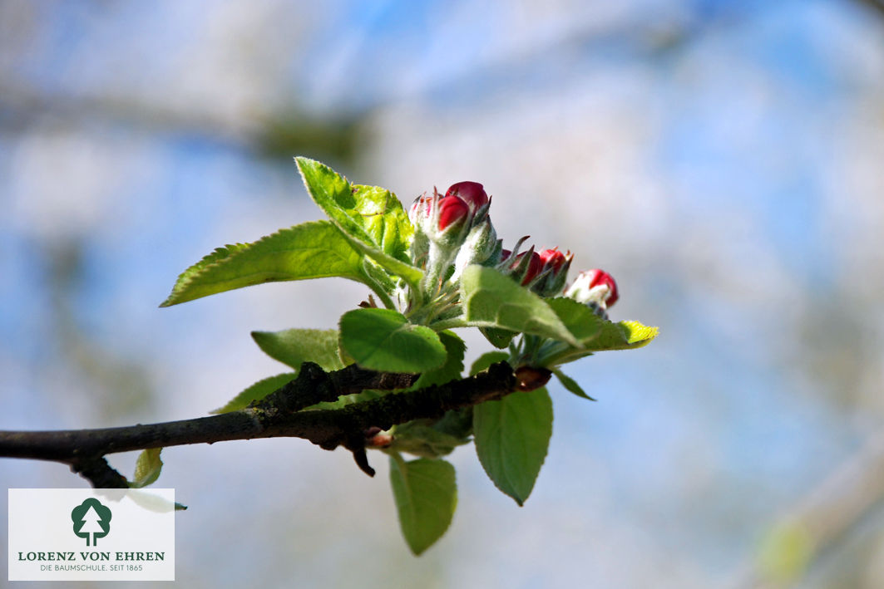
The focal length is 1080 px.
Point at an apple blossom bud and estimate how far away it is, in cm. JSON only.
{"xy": [594, 289], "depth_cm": 21.7}
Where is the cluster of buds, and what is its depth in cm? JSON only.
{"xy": [478, 243], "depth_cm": 19.8}
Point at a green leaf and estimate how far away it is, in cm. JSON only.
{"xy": [271, 262], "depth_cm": 19.0}
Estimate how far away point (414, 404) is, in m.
0.204
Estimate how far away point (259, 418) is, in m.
0.183
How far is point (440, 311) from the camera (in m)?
0.202
